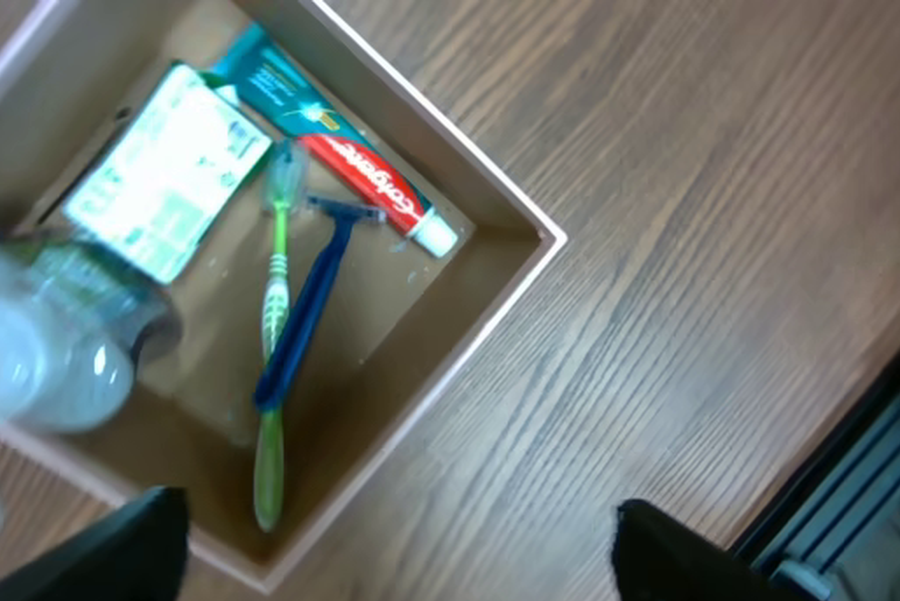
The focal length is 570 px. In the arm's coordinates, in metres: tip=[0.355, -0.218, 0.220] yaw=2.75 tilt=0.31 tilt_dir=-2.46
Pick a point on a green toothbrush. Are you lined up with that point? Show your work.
Green toothbrush: at (288, 160)
Where the gripper would land: (335, 303)
Error right in the picture: about -0.023 m
Error up in the picture: about 0.074 m
Picture right, in the arm's axes = (cos(yaw), sin(yaw)) = (cos(2.75), sin(2.75)) = (-0.924, 0.382)
Picture up, in the arm's axes = (-sin(yaw), cos(yaw)) = (-0.382, -0.924)
Move = error right * picture right + error up * picture up = -0.023 * (-0.924, 0.382) + 0.074 * (-0.382, -0.924) = (-0.007, -0.077) m
Target = tip + move = (0.355, -0.218) + (-0.007, -0.077) = (0.348, -0.295) m
Distance to move = sqrt((-0.007)^2 + (-0.077)^2) = 0.077 m
Lined up (within 0.02 m)? 0.077 >= 0.02, so no
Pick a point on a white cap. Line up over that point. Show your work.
White cap: at (433, 233)
Where the gripper would land: (335, 303)
Error right in the picture: about 0.050 m
Error up in the picture: about 0.038 m
Picture right, in the arm's axes = (cos(yaw), sin(yaw)) = (cos(2.75), sin(2.75)) = (-0.924, 0.382)
Picture up, in the arm's axes = (-sin(yaw), cos(yaw)) = (-0.382, -0.924)
Move = error right * picture right + error up * picture up = 0.050 * (-0.924, 0.382) + 0.038 * (-0.382, -0.924) = (-0.061, -0.016) m
Target = tip + move = (0.355, -0.218) + (-0.061, -0.016) = (0.294, -0.234) m
Distance to move = sqrt((-0.061)^2 + (-0.016)^2) = 0.063 m
Lined up before the move (within 0.02 m)? 0.063 >= 0.02, so no
